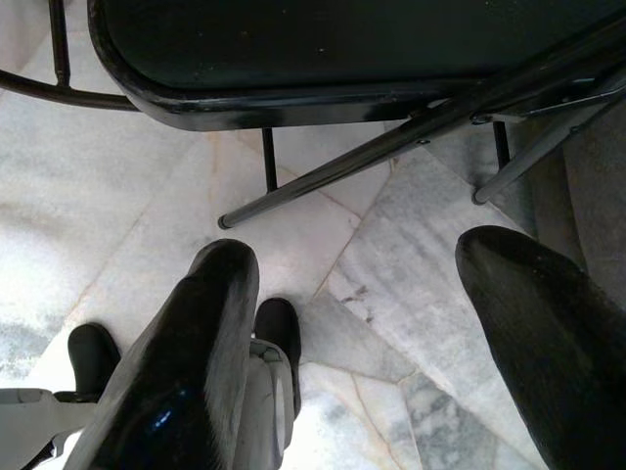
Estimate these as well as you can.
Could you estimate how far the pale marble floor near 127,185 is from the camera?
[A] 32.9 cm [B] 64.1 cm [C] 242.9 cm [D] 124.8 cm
[B] 64.1 cm
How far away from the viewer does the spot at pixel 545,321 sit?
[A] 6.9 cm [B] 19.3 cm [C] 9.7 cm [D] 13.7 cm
[A] 6.9 cm
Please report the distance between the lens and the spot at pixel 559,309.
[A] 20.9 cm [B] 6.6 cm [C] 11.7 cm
[B] 6.6 cm
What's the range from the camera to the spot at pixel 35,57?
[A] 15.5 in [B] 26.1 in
[B] 26.1 in
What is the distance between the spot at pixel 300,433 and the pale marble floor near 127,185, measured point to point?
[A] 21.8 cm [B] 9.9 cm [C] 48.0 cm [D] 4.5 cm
[C] 48.0 cm
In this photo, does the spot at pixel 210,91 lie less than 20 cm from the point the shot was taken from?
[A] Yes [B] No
[B] No
